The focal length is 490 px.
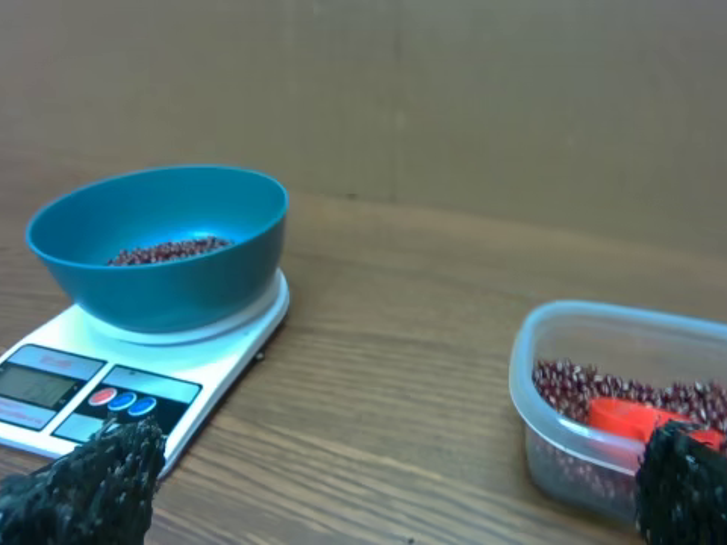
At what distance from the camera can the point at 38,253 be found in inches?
11.94

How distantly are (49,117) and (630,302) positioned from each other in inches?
33.11

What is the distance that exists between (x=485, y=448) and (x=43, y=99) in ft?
2.647

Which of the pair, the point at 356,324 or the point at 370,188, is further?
the point at 370,188

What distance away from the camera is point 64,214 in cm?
37.3

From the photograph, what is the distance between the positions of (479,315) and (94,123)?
0.647 m

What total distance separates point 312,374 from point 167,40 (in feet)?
1.665

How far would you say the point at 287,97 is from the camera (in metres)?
0.616

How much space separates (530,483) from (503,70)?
410 millimetres

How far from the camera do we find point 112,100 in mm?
719

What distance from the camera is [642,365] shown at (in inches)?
11.83

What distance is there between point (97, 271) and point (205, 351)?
3.55 inches

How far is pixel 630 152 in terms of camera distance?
495 millimetres

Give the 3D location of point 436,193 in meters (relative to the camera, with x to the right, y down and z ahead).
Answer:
(0.092, -0.098, 0.603)

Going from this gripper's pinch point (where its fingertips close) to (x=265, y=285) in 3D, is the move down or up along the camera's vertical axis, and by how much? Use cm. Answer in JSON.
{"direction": "up", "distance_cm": 2.5}

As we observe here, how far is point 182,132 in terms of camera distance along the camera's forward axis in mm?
702

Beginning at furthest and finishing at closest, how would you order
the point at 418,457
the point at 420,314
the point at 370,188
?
the point at 370,188 > the point at 420,314 > the point at 418,457

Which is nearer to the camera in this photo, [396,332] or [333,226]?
[396,332]

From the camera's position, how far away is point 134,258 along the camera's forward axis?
401 mm

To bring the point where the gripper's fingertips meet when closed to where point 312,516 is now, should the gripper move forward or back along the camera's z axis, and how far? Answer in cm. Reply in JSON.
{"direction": "forward", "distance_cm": 17.2}

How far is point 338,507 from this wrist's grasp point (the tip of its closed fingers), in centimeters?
20.1

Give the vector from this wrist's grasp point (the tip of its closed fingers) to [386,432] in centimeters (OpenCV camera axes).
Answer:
(0.7, 6.8, 21.9)

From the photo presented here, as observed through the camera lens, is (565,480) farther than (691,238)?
No

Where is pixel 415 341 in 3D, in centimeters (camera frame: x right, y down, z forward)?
(4.2, 5.5, 39.2)

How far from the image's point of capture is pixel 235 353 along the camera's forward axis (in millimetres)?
349

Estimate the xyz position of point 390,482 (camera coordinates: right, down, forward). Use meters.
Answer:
(0.016, 0.121, 0.283)

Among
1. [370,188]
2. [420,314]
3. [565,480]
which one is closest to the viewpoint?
[565,480]
